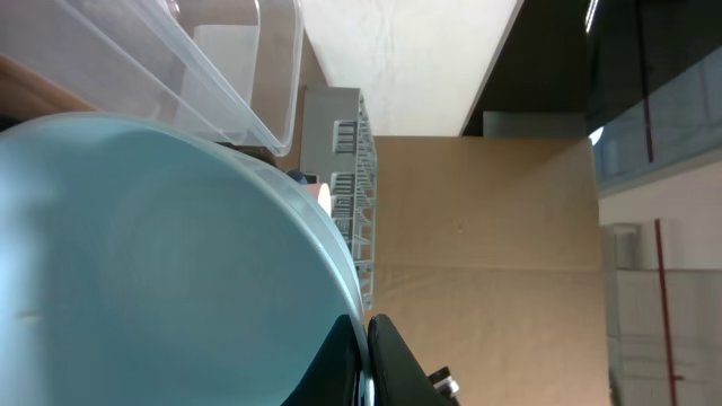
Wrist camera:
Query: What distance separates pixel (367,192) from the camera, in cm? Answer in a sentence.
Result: From where the picture was taken, pixel (367,192) is about 108.0 cm away.
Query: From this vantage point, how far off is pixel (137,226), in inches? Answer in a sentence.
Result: In camera coordinates, pixel (137,226) has a depth of 4.9 in.
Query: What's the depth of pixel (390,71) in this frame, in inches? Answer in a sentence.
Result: Pixel (390,71) is at a depth of 31.0 in.
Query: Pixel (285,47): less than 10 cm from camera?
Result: nope
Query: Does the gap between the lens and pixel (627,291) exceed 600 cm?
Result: nope
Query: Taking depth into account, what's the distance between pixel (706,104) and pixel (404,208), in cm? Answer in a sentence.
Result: The Euclidean distance from pixel (706,104) to pixel (404,208) measures 173.8 cm.
